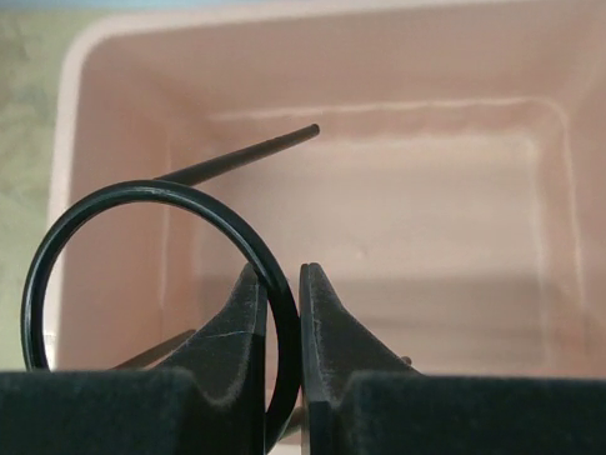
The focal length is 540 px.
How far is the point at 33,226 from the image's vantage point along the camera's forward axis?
0.414m

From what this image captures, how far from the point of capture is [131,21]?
0.893 feet

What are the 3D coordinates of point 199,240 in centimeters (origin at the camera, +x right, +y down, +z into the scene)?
(-7.4, 0.9, 38.8)

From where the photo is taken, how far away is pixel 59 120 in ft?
0.859

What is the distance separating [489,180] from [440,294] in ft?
0.277

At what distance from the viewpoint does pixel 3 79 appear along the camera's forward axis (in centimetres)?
44.1

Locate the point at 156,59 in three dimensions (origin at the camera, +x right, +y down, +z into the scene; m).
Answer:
(-0.081, -0.093, 0.296)

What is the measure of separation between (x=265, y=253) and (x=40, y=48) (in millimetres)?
410

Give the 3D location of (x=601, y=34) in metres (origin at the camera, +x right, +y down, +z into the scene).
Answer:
(0.145, -0.094, 0.262)

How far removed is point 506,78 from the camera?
319mm

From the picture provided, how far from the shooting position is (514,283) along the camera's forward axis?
358 millimetres

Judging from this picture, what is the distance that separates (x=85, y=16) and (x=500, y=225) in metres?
0.364

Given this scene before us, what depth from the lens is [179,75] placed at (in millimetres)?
316

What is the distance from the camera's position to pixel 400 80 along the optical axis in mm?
326

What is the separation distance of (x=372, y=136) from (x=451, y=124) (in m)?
0.054

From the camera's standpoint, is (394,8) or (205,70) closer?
(394,8)

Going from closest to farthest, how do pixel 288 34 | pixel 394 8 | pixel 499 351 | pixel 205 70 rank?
pixel 394 8 < pixel 288 34 < pixel 205 70 < pixel 499 351

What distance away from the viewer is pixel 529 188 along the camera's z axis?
0.366 meters

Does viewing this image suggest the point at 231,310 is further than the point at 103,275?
No

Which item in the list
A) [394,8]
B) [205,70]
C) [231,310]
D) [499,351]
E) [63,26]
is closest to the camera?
[231,310]

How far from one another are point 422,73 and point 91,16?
28.5 cm

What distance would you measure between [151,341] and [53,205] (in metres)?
0.115

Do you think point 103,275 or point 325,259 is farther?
point 325,259
